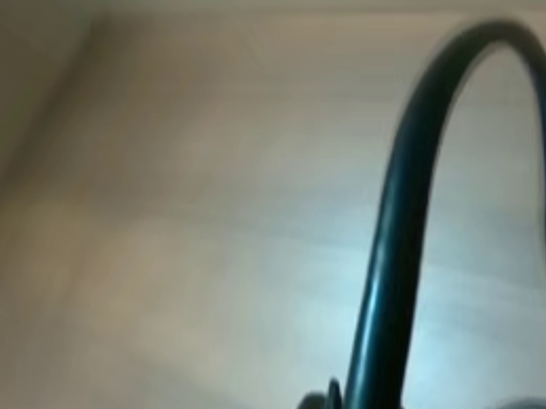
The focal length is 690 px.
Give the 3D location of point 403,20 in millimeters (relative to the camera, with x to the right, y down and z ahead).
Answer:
(122, -171, 620)

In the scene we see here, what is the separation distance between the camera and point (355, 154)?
0.59 meters

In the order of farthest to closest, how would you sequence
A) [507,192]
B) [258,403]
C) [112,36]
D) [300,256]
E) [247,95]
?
[112,36] > [247,95] > [300,256] > [258,403] > [507,192]

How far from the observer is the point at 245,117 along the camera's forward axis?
0.70 meters

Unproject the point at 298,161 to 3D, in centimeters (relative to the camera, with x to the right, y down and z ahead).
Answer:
(2.5, -4.0, 62.3)

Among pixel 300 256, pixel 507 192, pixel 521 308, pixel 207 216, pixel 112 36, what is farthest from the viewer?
pixel 112 36

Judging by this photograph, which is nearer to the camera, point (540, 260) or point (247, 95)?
point (540, 260)

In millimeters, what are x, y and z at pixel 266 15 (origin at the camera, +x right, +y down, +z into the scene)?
(-5, -208, 751)

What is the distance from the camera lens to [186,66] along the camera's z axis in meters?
0.80

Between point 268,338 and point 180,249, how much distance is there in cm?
15.3

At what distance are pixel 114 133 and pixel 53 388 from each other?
0.29m

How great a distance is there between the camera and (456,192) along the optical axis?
50.7 cm

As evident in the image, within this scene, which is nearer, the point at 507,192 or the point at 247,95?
the point at 507,192

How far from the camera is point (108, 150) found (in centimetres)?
82.2

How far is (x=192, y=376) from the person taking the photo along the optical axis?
590mm

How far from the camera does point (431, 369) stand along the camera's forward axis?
0.46 metres

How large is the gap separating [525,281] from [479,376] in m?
0.07

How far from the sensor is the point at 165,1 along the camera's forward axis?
87.6 centimetres

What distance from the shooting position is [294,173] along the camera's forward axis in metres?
0.62

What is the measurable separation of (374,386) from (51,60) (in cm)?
96.4

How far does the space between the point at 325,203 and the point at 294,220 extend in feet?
0.11

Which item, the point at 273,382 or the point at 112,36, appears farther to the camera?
the point at 112,36

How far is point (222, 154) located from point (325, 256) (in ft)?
0.61
